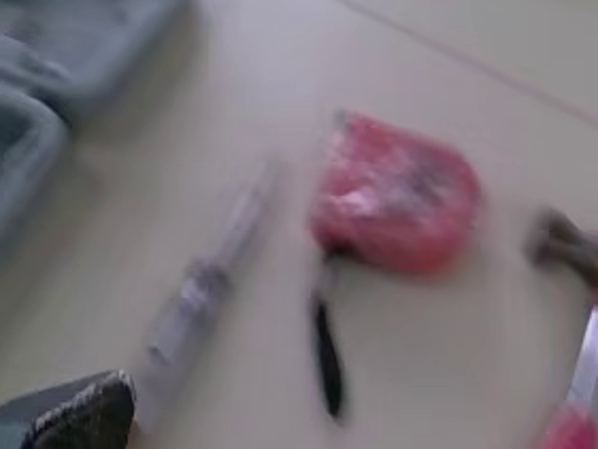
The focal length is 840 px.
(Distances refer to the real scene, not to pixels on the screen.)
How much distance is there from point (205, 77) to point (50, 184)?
0.08 meters

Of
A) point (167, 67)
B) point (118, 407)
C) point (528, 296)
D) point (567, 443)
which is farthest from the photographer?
point (167, 67)

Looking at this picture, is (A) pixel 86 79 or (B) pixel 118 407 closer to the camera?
(B) pixel 118 407

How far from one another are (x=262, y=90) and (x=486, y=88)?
9.3 cm

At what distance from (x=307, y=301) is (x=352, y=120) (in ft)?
0.26

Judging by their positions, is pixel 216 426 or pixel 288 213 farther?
pixel 288 213

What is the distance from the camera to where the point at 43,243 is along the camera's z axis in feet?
0.90

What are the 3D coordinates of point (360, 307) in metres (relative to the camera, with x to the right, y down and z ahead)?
(0.020, 0.028, 0.276)

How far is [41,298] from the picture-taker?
26.2 centimetres

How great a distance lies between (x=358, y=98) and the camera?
0.34 m

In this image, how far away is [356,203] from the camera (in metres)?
0.29

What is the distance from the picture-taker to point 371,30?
1.208 feet

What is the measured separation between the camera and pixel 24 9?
35.2cm

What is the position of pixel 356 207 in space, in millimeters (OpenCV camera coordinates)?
(19, -5, 287)

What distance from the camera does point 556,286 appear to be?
0.29 meters

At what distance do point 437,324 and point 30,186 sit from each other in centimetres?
13.9

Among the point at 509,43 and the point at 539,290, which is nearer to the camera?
the point at 539,290

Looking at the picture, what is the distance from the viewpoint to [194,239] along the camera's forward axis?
0.937 ft

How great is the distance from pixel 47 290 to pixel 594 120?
0.737 ft

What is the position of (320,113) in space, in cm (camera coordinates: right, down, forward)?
(0.8, -4.1, 33.1)

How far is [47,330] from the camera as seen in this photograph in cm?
25.5

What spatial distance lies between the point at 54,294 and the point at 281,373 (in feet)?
0.24

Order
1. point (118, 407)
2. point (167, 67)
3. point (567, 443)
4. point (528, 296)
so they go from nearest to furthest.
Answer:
1. point (118, 407)
2. point (567, 443)
3. point (528, 296)
4. point (167, 67)
